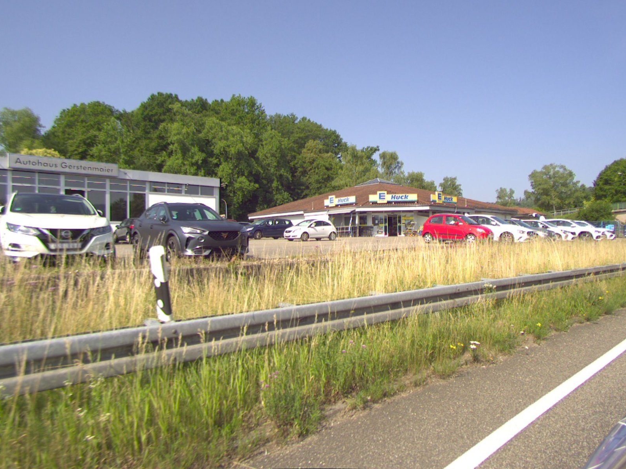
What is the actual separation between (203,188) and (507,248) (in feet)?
85.7

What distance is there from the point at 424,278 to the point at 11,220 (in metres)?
7.11

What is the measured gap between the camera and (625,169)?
236 feet

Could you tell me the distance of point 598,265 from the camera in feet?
27.5

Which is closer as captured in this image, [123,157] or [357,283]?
[357,283]

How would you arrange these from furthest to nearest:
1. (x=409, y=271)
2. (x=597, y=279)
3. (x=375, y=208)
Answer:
(x=375, y=208), (x=597, y=279), (x=409, y=271)

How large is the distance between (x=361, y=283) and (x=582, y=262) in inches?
248

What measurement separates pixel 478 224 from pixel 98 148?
226 feet

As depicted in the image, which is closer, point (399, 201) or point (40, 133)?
point (399, 201)

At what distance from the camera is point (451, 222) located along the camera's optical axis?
19.9 m

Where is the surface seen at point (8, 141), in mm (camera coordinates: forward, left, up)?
(66202, 51565, 15166)

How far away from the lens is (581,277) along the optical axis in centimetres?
676

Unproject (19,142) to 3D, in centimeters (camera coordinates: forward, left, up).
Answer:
(6726, 5043, 1519)

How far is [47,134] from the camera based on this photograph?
248 ft

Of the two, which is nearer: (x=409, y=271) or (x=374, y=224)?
(x=409, y=271)

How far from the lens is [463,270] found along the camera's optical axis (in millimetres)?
7311

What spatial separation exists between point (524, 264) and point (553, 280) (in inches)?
64.8

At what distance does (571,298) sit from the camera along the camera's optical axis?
6672 mm

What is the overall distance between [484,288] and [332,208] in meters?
36.5

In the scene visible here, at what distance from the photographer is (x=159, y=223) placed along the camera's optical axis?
31.7ft

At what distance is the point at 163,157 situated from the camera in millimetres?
74636

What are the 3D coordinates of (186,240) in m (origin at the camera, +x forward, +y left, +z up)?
(8.61, 2.80, -0.12)

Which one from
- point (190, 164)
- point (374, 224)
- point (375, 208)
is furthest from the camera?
point (190, 164)
